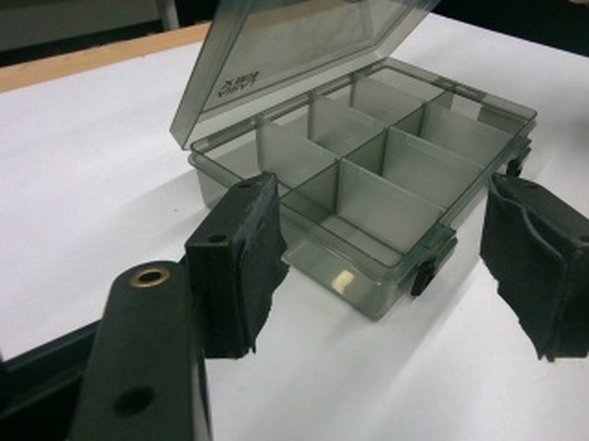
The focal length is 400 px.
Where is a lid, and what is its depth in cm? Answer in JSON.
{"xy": [282, 43], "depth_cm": 20.2}
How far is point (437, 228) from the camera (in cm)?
18.3
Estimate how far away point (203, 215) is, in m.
0.231
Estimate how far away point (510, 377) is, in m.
0.175
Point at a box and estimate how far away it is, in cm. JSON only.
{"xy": [383, 142], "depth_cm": 24.6}
